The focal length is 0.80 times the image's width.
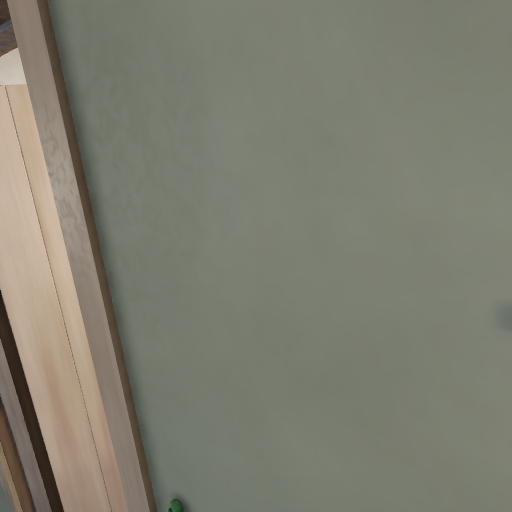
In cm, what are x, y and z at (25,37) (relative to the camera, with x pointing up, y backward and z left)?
(31.1, -59.0, 32.9)

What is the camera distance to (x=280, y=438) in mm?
517

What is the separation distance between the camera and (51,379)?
1402 millimetres

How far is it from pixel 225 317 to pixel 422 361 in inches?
9.38

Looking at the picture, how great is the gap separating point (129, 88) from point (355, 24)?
0.977 ft

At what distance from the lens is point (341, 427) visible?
452 mm

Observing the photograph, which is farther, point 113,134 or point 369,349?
point 113,134

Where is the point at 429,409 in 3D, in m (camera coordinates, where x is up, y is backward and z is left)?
(-0.141, -0.381, -0.160)

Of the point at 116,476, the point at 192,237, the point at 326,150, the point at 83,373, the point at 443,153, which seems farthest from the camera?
the point at 116,476

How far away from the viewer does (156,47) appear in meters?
0.465

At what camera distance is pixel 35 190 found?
127.9 cm

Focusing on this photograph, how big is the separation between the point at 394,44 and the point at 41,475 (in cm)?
172.1

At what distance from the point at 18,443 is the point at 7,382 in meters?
0.221

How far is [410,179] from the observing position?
336 millimetres

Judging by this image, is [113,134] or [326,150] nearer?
[326,150]

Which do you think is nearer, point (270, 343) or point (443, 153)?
point (443, 153)

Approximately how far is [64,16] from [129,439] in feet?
2.209

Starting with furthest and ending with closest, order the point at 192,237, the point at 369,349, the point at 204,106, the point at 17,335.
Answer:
1. the point at 17,335
2. the point at 192,237
3. the point at 204,106
4. the point at 369,349

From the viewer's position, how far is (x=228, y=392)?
1.823 ft

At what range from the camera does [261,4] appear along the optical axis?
373 millimetres

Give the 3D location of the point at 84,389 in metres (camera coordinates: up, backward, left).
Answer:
(-0.470, -1.460, 0.604)

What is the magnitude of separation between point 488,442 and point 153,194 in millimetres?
449

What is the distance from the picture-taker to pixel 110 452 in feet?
5.076
